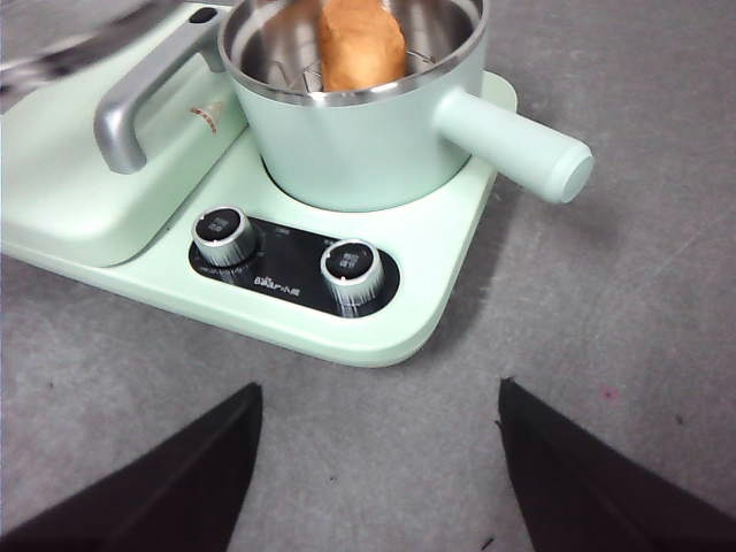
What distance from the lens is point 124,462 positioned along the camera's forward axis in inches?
12.03

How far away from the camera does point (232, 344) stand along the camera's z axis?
0.346 m

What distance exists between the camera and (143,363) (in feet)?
1.131

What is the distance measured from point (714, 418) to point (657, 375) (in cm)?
3.5

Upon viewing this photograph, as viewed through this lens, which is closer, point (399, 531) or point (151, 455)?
point (151, 455)

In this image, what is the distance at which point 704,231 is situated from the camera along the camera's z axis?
356 mm

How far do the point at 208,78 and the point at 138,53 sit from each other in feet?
0.273

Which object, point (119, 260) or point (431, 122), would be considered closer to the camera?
point (431, 122)

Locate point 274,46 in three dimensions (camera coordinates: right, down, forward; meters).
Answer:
(-0.069, -0.153, 0.350)

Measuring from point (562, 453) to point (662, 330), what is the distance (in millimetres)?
272

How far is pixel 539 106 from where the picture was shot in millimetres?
455

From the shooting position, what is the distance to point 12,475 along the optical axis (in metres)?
0.308

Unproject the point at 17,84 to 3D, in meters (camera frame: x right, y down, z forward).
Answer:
(-0.158, -0.084, 0.228)

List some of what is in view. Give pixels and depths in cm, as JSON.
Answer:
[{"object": "orange-brown potato", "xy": [359, 43], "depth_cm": 29.5}]

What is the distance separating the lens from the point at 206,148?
35.5cm

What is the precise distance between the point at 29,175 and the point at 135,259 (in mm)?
90

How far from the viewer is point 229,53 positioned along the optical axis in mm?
306

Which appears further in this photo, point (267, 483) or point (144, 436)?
point (144, 436)
